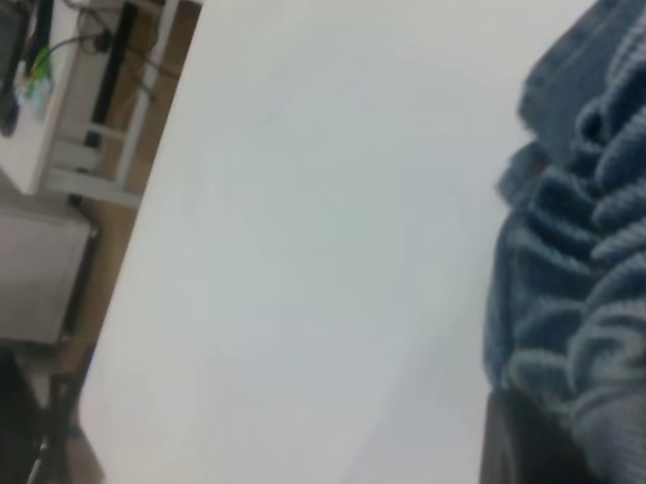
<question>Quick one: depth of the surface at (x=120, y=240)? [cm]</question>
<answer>301.3 centimetres</answer>
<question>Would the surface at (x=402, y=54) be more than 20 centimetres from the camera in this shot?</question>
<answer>yes</answer>
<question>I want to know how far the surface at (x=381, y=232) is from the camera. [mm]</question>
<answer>431 millimetres</answer>
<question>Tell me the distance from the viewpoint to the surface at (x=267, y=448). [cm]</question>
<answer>48.5 centimetres</answer>
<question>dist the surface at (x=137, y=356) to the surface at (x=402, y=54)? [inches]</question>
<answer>15.3 inches</answer>
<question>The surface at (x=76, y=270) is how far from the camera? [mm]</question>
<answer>3157 millimetres</answer>
